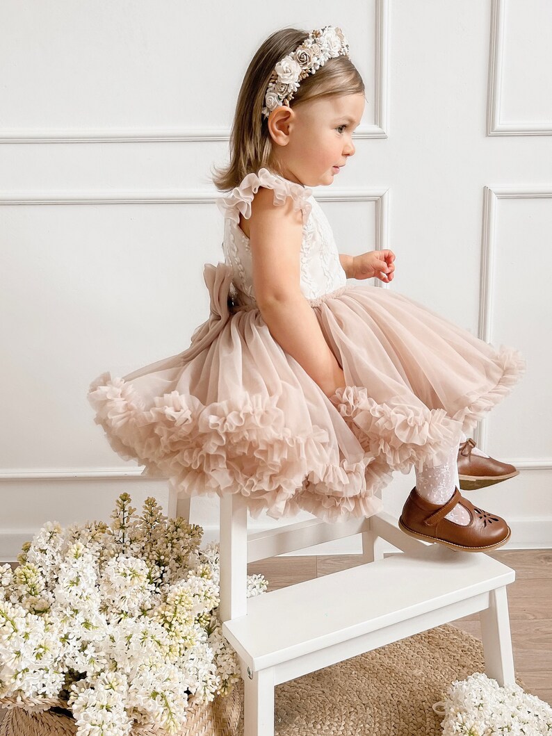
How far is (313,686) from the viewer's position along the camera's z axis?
1.27 m

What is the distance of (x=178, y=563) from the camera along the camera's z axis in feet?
3.55

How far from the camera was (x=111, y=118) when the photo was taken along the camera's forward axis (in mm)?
1480

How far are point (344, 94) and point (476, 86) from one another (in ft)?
2.38

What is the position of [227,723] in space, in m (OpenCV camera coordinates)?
(-0.07, 0.55, 1.00)

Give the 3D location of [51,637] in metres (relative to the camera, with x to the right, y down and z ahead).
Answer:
(-0.30, 0.36, 0.86)

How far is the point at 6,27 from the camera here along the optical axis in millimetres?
1433

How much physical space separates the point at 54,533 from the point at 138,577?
0.18 metres

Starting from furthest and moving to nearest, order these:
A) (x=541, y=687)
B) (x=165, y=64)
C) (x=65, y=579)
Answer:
1. (x=165, y=64)
2. (x=541, y=687)
3. (x=65, y=579)

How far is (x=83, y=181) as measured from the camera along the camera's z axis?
1511 mm

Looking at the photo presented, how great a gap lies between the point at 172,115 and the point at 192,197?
7.4 inches

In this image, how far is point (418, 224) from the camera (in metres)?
1.57

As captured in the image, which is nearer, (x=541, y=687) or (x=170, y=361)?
(x=170, y=361)

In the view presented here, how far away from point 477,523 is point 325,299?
1.41 feet

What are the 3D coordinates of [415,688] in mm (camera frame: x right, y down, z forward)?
(266, 613, 1240)

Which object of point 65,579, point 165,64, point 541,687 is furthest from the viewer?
point 165,64

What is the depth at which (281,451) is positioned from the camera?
794 millimetres

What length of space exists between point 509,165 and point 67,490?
137 centimetres

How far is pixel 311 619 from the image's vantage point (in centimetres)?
93

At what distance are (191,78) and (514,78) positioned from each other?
745 mm

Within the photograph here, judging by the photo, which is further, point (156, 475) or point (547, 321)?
point (547, 321)

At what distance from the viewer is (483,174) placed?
155cm

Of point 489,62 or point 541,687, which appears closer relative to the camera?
point 541,687
